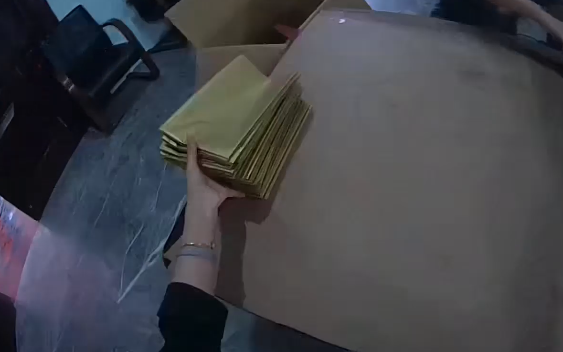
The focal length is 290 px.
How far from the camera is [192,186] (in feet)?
1.480

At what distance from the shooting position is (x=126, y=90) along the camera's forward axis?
2.156 meters

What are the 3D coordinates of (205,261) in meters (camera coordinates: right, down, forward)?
(-0.113, 0.121, 0.405)

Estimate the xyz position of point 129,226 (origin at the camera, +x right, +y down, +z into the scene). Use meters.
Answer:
(-0.825, 0.249, 1.399)

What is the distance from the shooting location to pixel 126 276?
3.941ft

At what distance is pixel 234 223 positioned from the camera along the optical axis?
554 millimetres

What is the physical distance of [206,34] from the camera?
1063mm

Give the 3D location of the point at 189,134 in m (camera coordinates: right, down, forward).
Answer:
(-0.163, -0.073, 0.495)

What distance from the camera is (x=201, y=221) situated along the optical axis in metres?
0.428

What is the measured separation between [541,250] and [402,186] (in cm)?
29.5

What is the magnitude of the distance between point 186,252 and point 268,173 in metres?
0.228

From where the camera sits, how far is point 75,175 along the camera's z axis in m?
1.799

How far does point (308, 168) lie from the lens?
549mm

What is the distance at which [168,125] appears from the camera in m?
0.514
